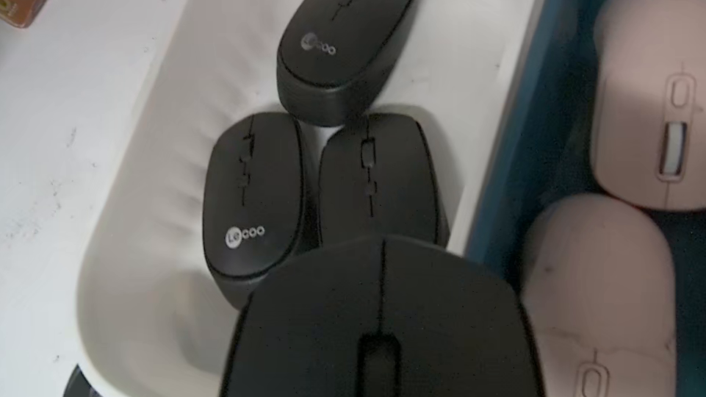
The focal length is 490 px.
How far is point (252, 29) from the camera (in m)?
0.27
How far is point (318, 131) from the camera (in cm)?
26.2
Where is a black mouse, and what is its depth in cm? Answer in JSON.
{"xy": [340, 45], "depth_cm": 24.3}
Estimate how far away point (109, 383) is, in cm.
19.5
